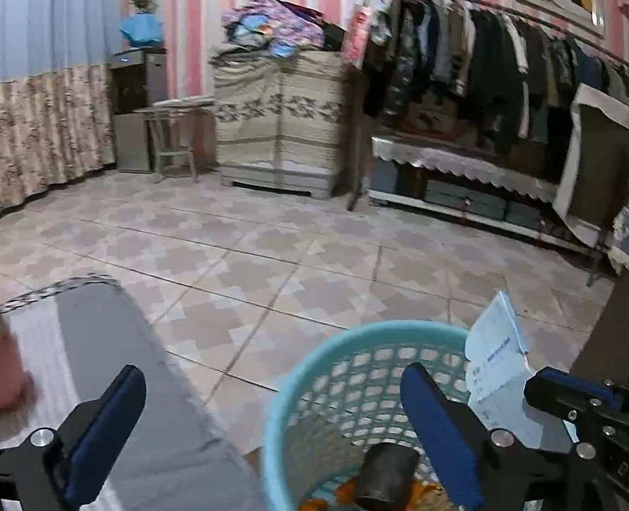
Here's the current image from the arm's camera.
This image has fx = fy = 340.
Guess how far the surface at 40,163 is from the lens. In meters, please. Digits only.
1.85
Compute the depth of the surface at 169,265 in camera coordinates. In meters, please. Digits only.
1.27
Can you tell me which is farther away, the surface at 374,156 or the surface at 269,274?
surface at 374,156
what is distance between the surface at 125,45 and the surface at 374,156
In meters, please. Digits only.
2.29
Which of the two, the surface at 125,45 or the surface at 0,396, is further from the camera?
surface at 125,45
Is distance camera to the surface at 300,340 smaller than 0.4 metres? Write 1 for yes and 0 for no.
0
